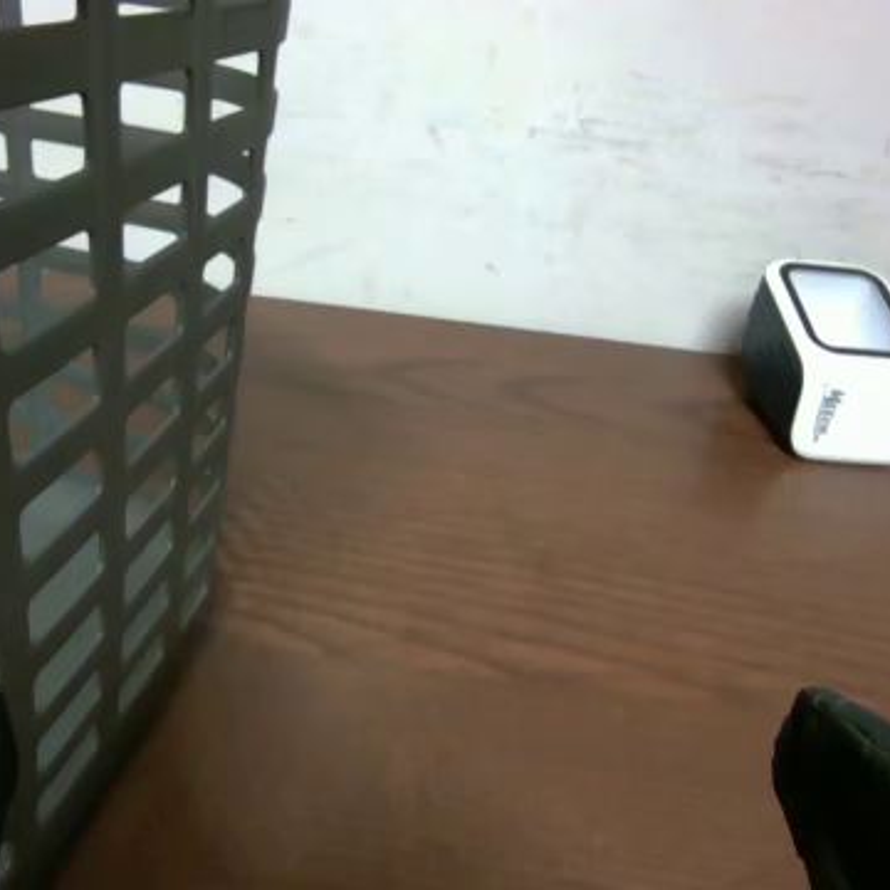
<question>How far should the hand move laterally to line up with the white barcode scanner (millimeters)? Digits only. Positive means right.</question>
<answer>259</answer>
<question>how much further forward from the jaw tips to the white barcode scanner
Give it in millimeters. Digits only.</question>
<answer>353</answer>
